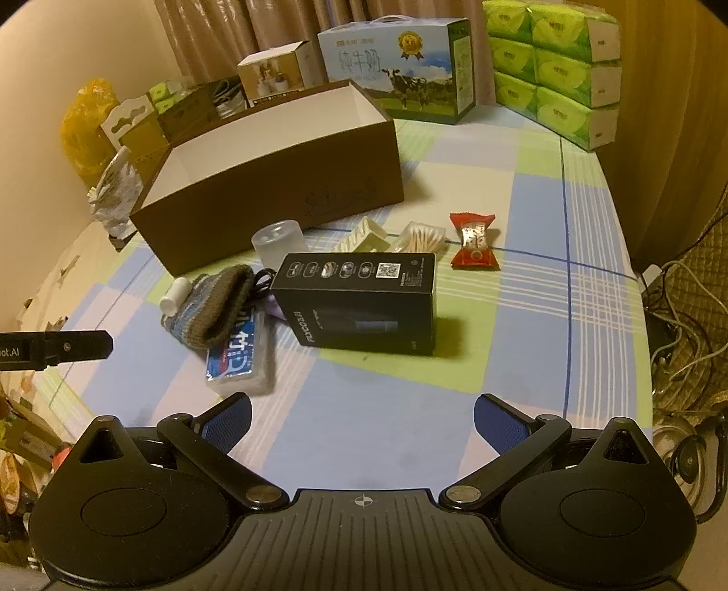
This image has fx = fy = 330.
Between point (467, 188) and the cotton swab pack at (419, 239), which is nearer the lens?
The cotton swab pack at (419, 239).
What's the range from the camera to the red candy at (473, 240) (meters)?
0.333 m.
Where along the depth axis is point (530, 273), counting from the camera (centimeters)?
32.0 cm.
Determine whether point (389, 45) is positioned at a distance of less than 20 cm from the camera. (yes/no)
No.
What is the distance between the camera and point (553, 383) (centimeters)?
24.8 cm.
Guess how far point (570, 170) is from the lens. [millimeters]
415 mm.
